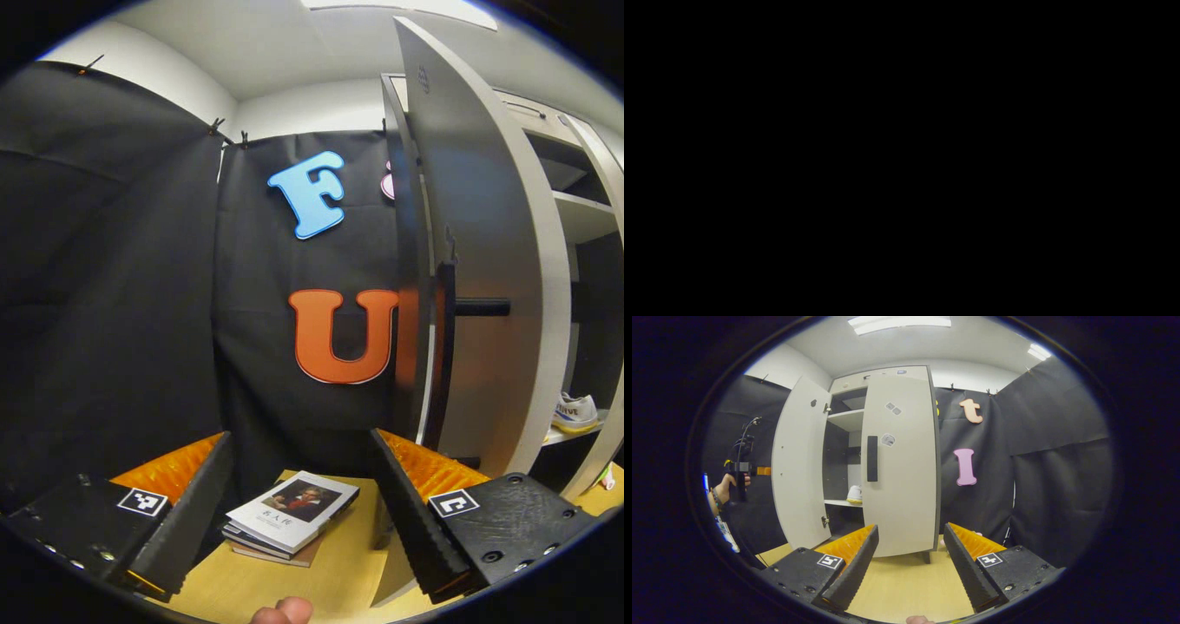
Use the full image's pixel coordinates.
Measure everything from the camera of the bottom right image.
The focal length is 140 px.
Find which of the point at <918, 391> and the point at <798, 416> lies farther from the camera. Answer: the point at <918, 391>
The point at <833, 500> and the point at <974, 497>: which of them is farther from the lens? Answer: the point at <974, 497>
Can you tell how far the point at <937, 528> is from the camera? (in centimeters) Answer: 48.8 cm
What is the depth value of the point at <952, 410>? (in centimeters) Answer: 100.4 cm
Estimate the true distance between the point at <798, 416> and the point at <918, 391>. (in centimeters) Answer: 48.2 cm
